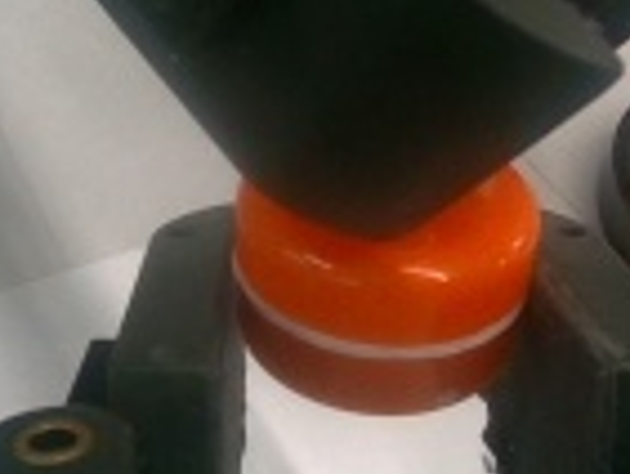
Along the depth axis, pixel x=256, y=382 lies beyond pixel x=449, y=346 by 8.8 centimetres.
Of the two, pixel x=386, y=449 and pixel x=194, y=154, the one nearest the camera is pixel x=386, y=449.
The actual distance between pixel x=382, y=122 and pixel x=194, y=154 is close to 13.3 centimetres.
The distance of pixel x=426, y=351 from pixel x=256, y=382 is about 9.1 centimetres.
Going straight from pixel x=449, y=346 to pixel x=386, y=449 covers 8.6 centimetres.
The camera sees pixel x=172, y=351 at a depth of 7.3 centimetres.
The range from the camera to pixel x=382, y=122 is 6.0 centimetres.
